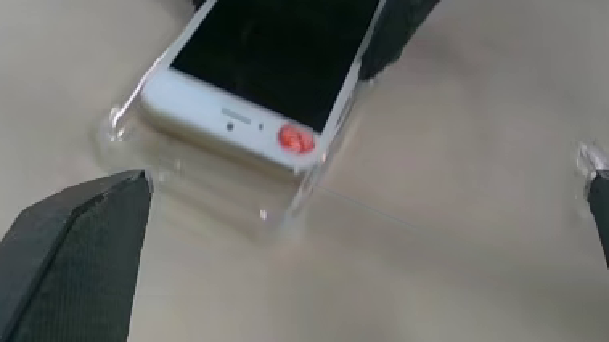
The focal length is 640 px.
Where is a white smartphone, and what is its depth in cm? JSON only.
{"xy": [257, 77], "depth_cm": 18.7}
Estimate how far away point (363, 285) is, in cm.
15.7
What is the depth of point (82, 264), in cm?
7.3
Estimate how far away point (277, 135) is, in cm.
17.4
